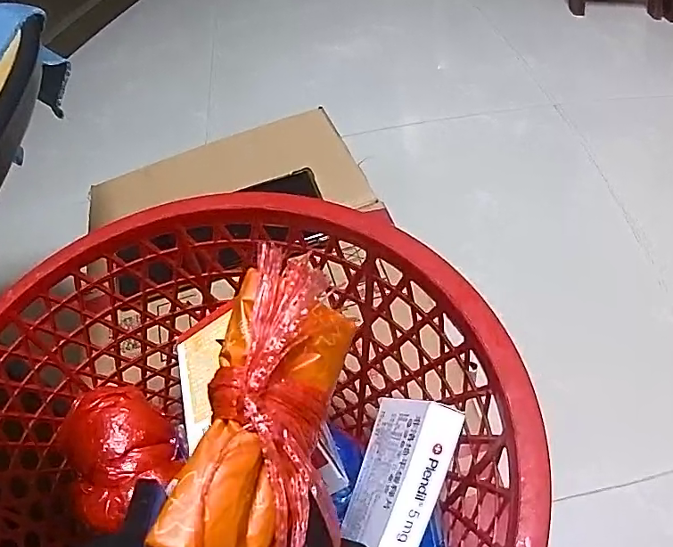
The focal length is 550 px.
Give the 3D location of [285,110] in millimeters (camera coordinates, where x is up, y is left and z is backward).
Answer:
(406, 112, -1314)

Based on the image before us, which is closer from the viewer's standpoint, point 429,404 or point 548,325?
point 429,404

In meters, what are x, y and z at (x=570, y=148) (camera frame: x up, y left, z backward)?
(0.276, -0.511, -1.085)

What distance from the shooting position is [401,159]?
1134 mm

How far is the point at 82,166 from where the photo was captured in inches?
52.39

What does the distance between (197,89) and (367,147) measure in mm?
584

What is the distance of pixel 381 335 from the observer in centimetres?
23.3

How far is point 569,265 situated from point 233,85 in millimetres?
988

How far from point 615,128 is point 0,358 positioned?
4.125 feet

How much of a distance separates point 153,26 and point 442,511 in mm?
2068

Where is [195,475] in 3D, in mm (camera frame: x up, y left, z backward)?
(-42, 28, -105)

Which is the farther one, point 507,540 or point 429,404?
point 429,404

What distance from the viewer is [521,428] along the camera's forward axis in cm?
15.1

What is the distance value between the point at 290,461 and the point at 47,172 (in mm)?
1493

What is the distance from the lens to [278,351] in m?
0.133

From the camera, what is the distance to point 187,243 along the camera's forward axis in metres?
0.237

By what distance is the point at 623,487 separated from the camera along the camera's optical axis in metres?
0.653

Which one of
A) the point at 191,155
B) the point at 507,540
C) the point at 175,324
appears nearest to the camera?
the point at 507,540

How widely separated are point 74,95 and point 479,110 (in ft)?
4.137

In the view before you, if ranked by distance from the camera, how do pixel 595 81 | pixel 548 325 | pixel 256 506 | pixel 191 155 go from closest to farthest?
pixel 256 506 < pixel 191 155 < pixel 548 325 < pixel 595 81

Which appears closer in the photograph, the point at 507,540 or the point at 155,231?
the point at 507,540

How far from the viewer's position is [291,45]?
1.525m

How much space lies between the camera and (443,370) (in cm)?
19.9
